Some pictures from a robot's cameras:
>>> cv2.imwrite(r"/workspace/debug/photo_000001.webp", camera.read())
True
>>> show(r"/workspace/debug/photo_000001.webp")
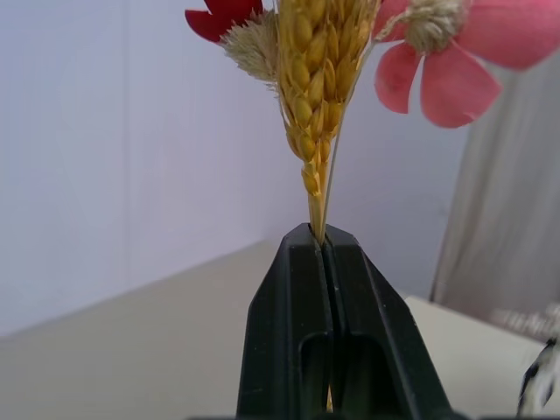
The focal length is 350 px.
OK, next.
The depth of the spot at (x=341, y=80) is 88 millimeters.
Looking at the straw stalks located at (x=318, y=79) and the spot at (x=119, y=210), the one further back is the spot at (x=119, y=210).
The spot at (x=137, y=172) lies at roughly 561 millimeters from the camera.
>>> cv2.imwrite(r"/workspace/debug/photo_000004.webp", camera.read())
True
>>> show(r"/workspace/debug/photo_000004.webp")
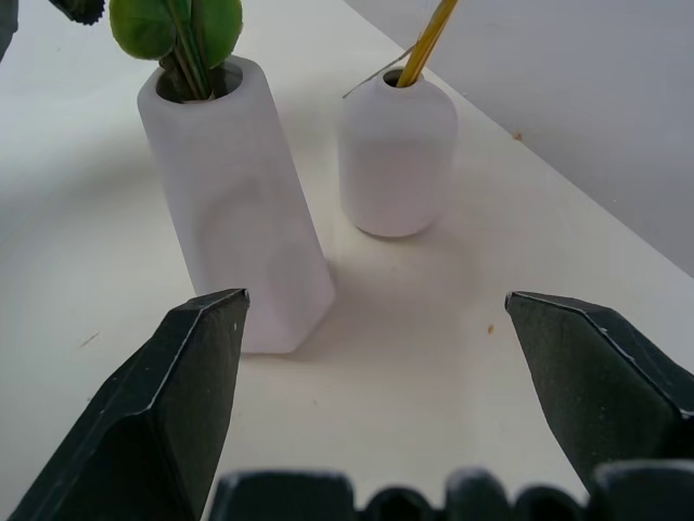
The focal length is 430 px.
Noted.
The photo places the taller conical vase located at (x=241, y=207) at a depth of 163 millimeters.
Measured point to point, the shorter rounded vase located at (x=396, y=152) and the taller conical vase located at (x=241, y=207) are 107 millimeters apart.
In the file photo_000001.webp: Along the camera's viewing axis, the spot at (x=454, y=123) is 115 millimeters out.
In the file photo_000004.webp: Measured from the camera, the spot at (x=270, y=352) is 233 millimeters away.
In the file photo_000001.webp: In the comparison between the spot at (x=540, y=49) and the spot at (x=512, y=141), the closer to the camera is the spot at (x=540, y=49).
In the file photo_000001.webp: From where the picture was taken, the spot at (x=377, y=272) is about 72 millimeters away.
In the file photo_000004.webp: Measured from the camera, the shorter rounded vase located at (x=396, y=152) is 236 millimeters away.
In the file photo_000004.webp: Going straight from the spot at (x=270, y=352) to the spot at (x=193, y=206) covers 103 millimeters.
